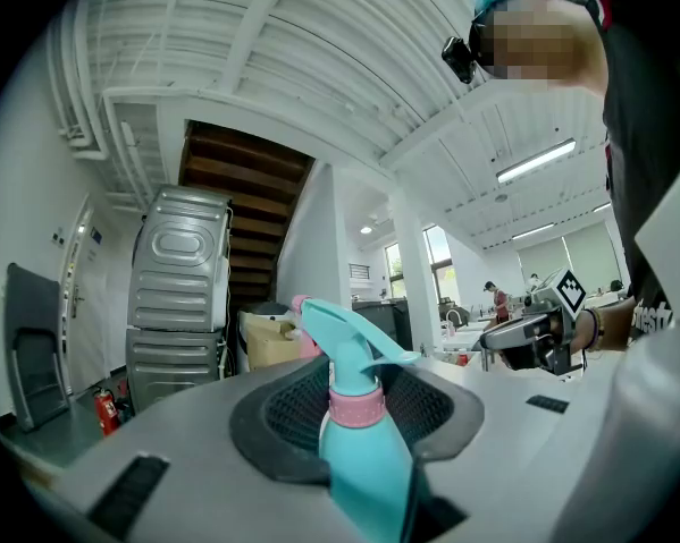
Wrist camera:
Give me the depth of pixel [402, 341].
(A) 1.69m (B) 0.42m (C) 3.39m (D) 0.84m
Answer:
(A)
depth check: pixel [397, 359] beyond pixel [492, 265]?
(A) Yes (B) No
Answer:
(B)
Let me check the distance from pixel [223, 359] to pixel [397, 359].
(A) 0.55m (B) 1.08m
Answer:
(B)
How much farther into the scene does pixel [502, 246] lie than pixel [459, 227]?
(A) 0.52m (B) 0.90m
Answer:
(B)
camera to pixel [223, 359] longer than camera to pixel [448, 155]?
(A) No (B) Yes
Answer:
(A)
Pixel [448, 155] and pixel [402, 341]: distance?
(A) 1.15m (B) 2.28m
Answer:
(B)
